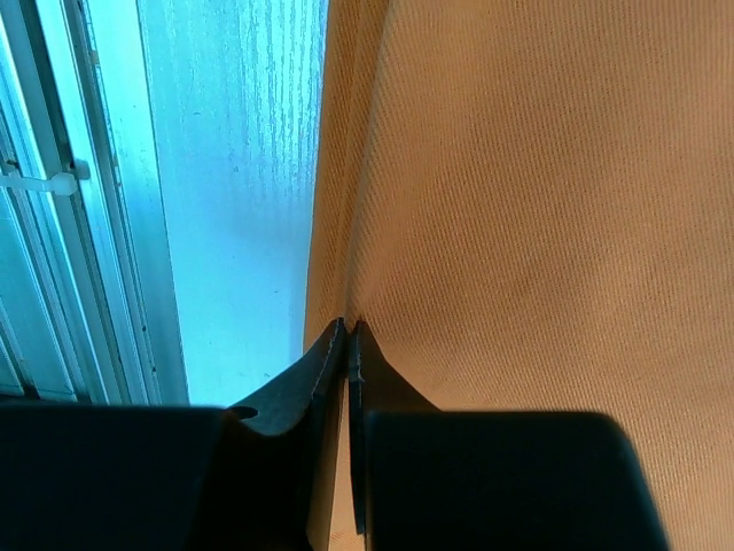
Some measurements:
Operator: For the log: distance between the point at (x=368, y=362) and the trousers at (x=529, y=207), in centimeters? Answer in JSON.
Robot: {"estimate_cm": 7.2}
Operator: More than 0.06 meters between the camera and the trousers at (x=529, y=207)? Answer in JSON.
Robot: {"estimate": true}
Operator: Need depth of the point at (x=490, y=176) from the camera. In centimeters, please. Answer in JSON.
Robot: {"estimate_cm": 13.5}
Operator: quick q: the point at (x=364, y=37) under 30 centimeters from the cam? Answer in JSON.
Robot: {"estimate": true}
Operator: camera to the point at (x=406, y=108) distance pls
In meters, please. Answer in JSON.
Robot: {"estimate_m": 0.127}
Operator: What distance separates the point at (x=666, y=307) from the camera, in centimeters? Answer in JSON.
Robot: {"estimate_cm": 14.7}
